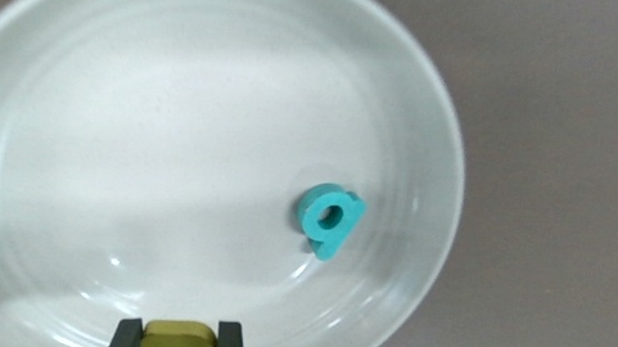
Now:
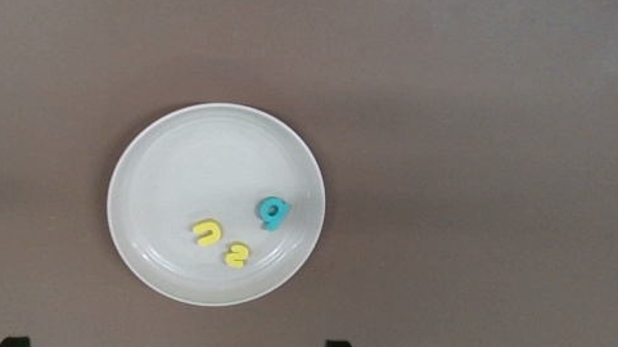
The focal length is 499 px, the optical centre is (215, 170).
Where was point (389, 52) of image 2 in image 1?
out of view
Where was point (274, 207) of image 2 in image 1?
[333, 210]
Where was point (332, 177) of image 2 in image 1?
[466, 135]
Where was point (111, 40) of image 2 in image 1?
out of view
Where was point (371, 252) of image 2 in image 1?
[528, 278]
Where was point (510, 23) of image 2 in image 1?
out of view
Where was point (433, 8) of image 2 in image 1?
out of view
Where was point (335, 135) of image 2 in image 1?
[487, 32]
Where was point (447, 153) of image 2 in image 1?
out of view
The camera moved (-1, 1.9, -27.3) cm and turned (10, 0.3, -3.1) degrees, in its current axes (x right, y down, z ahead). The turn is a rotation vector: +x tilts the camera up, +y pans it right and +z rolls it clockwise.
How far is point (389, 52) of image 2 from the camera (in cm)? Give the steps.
Match in image 1: out of view, so can't triangulate
Depth ≈ 44.1 cm
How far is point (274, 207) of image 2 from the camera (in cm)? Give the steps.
Match in image 1: (333, 210)
Lens distortion: small
Corrected for the turn = (333, 210) rotated by (-10, -0.3, 3.1) degrees = (329, 306)
Shift in y = 306 − 207 = 99 px
Pixels from centre = 306 − 170 = 136 px
Depth = (focal length × move down − pixels from centre × move ahead) / shift = (499 × 1.9 − 136 × (-27.3)) / 99 = (948.1 − (-3712.8)) / 99 = 4660.9 / 99 = 47.1 cm
